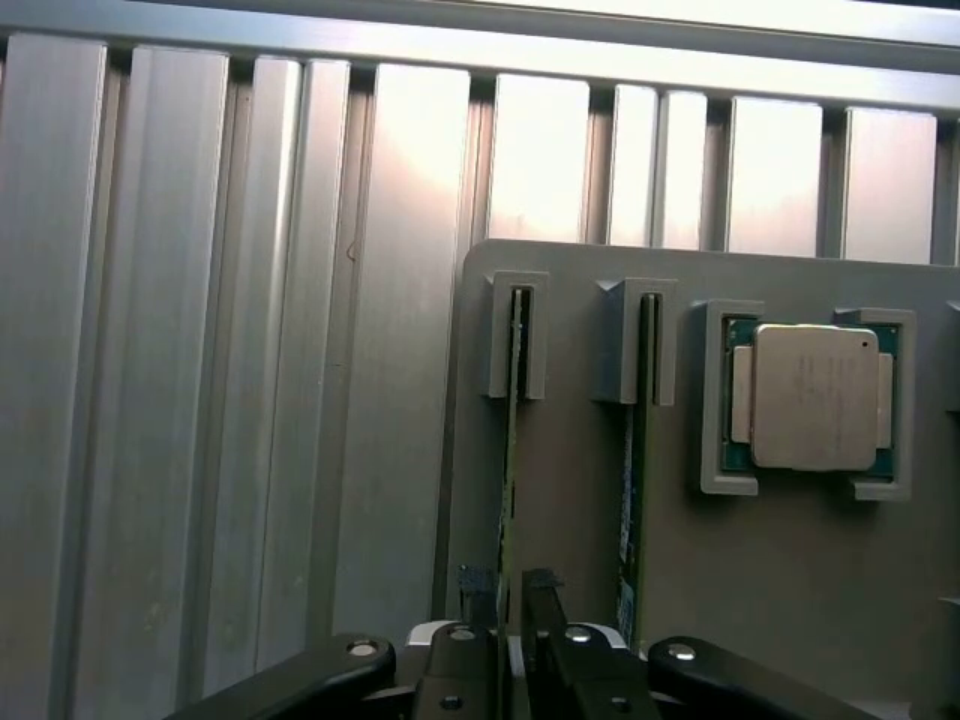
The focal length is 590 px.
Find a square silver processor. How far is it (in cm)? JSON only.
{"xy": [815, 371], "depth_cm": 17.3}
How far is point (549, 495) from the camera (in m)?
0.184
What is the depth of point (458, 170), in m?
0.193
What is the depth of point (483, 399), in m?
0.187
